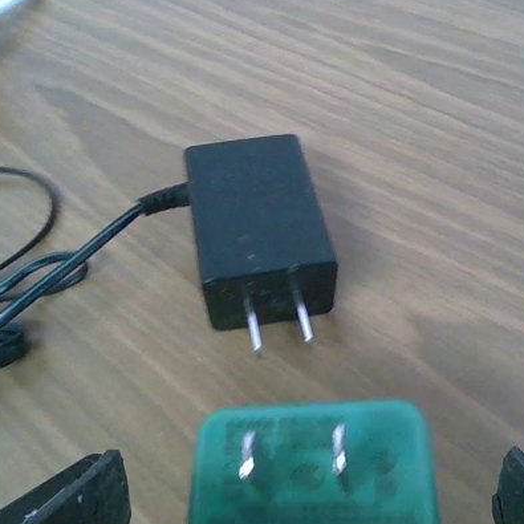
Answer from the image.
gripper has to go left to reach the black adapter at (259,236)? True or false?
true
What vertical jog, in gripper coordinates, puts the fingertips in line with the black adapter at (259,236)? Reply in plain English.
The up/down offset of the black adapter at (259,236) from the tool axis, in the gripper's own frame, is 0.030 metres up.
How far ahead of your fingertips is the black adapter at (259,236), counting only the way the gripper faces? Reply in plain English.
The axial distance from the jaws to the black adapter at (259,236) is 0.053 metres.
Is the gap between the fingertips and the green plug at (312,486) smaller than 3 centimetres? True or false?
true
